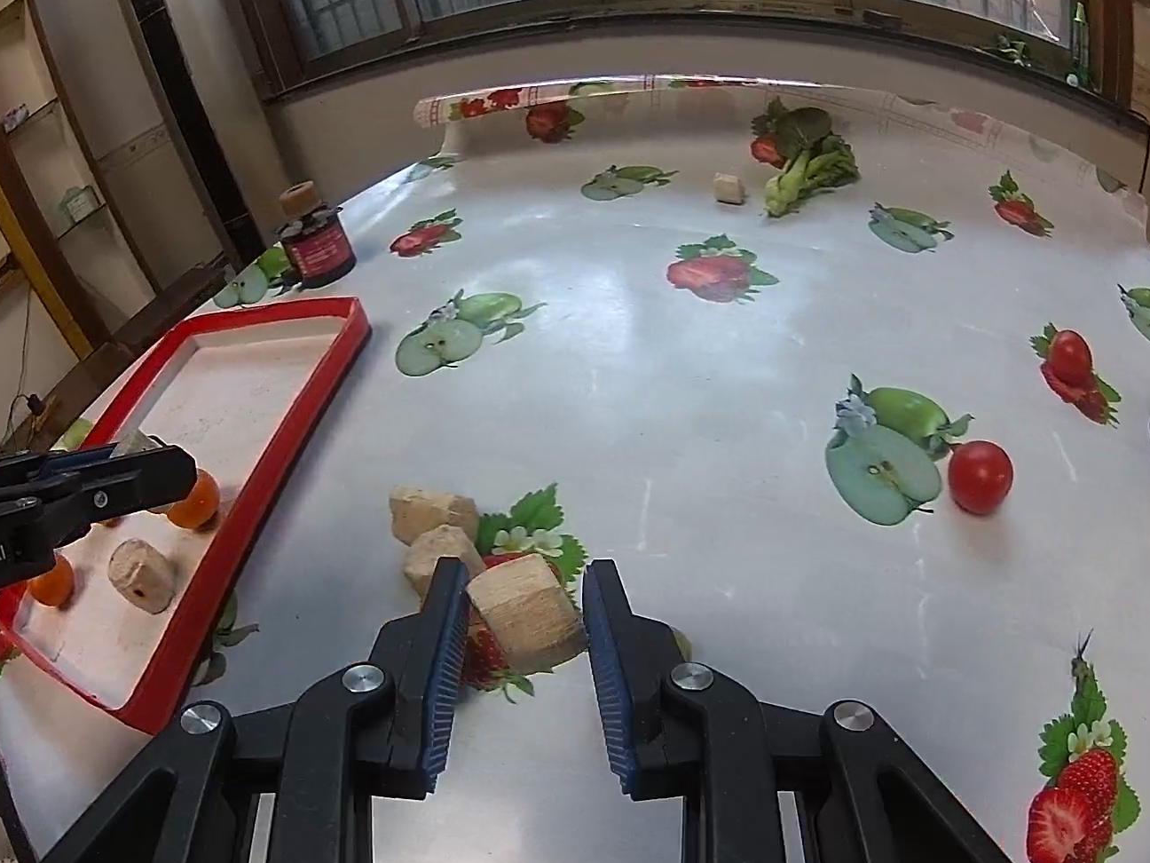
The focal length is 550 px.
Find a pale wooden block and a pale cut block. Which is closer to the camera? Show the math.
Pale wooden block: at (441, 542), depth ≈ 19.7 cm
Pale cut block: at (519, 597), depth ≈ 10.6 cm
Compare the depths: 10.6 < 19.7
Closer: pale cut block
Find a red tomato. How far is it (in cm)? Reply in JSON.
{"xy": [978, 473], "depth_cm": 17.1}
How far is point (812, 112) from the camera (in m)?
0.416
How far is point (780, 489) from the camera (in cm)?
21.8
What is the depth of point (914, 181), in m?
0.387
